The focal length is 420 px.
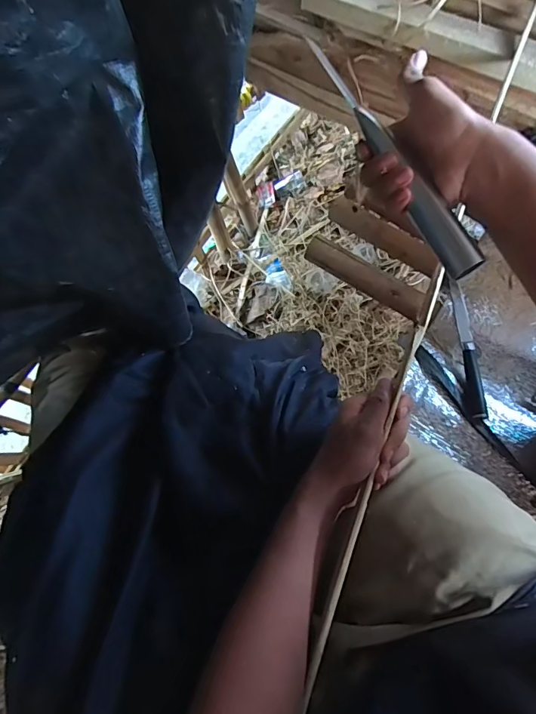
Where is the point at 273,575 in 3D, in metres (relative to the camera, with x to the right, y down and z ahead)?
(0.005, 0.189, 0.364)

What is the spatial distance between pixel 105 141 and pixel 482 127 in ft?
1.159

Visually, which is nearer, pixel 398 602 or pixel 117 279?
pixel 398 602

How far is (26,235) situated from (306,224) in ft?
2.886

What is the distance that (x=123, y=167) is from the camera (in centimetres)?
44.7

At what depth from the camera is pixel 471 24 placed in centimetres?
52.8

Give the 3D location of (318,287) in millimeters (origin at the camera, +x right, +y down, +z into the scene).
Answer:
(134, -187, 1127)

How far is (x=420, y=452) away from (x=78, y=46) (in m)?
0.487

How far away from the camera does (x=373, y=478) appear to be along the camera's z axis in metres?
0.388

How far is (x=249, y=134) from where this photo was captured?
1.509 metres

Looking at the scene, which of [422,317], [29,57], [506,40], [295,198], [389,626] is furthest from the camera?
[295,198]

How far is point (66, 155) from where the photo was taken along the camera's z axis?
1.423 ft

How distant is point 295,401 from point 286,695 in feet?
0.906

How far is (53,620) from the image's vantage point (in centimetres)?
41.2

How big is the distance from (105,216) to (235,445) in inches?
11.59

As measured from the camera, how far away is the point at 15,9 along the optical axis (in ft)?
0.946

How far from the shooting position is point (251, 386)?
0.518 metres

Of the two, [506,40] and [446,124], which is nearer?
[446,124]

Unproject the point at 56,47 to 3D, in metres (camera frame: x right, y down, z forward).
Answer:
(-0.164, -0.240, 0.328)

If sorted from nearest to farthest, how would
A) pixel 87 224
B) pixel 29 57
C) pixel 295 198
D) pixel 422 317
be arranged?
pixel 29 57 < pixel 422 317 < pixel 87 224 < pixel 295 198

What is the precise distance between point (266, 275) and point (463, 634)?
3.209 feet

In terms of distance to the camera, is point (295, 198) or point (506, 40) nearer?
point (506, 40)

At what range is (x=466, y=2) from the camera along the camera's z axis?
0.540 m
